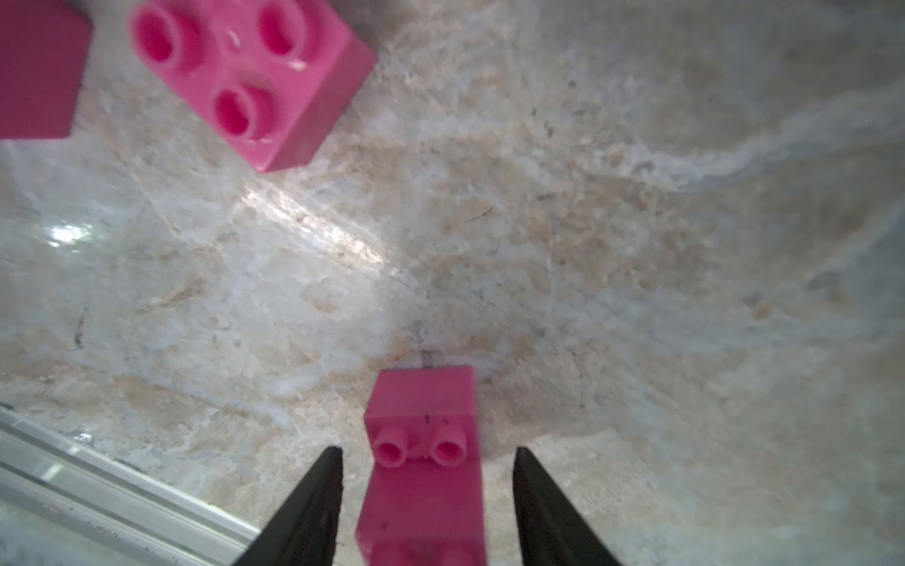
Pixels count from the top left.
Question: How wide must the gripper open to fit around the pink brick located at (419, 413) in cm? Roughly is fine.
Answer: 3 centimetres

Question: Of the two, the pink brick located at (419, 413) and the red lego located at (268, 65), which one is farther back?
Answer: the pink brick

